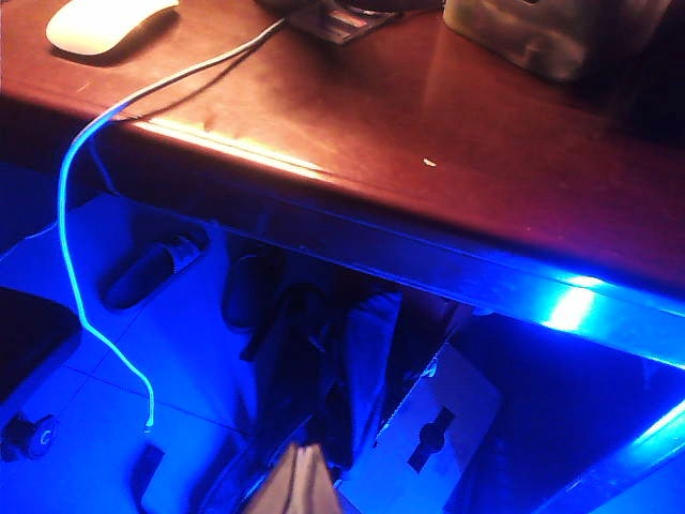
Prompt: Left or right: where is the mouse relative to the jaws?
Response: left

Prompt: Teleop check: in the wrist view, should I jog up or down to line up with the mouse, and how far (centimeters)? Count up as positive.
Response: +5.5

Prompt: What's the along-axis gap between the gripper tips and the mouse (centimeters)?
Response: 32.4

